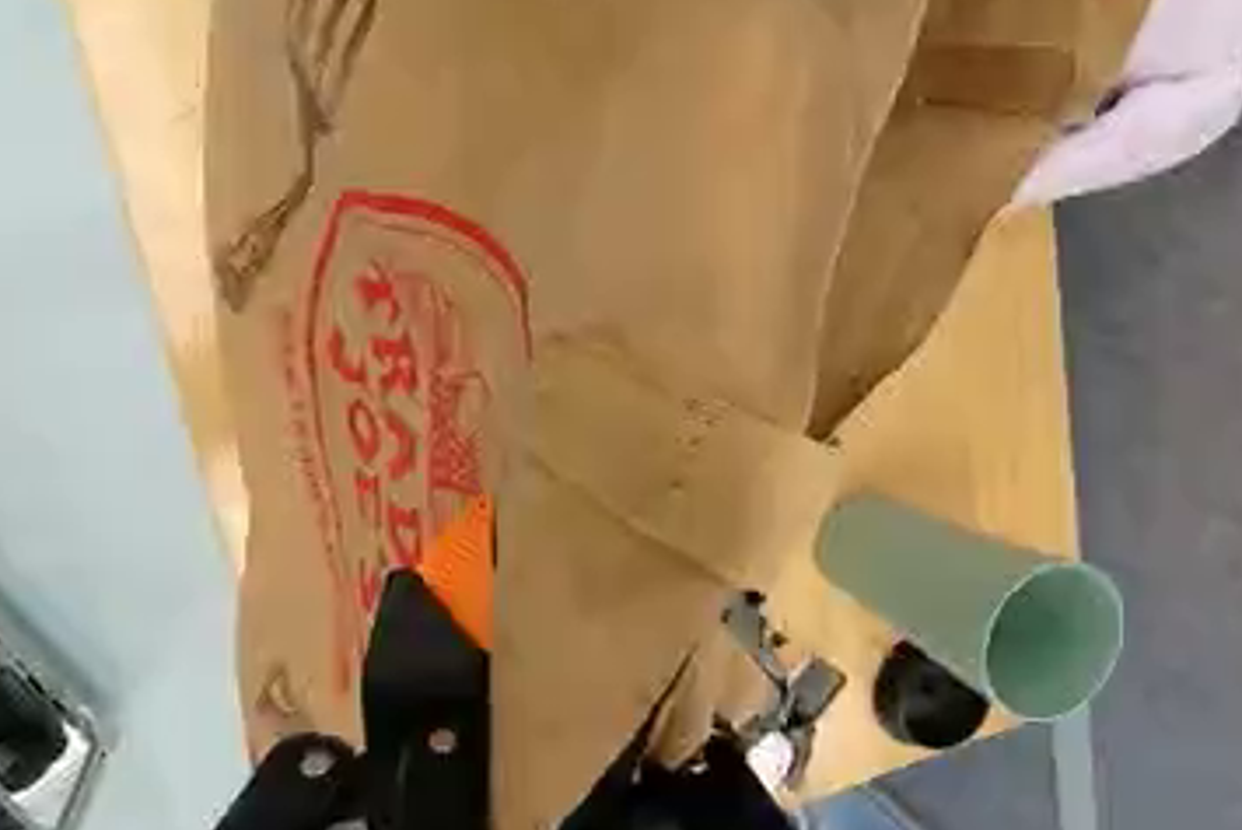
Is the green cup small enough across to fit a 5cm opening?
Nope.

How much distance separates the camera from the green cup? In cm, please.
47.9

